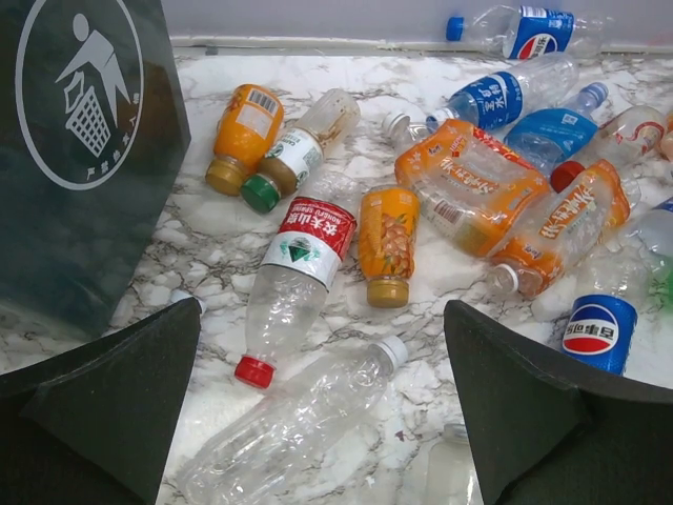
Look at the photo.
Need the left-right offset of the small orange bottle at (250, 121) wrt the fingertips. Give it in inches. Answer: left 3.5in
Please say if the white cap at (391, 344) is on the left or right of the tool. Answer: right
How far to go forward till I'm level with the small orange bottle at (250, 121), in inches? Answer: 12.3in
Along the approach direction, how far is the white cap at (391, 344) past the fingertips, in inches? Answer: 3.9in
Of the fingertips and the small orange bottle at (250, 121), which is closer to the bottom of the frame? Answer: the fingertips
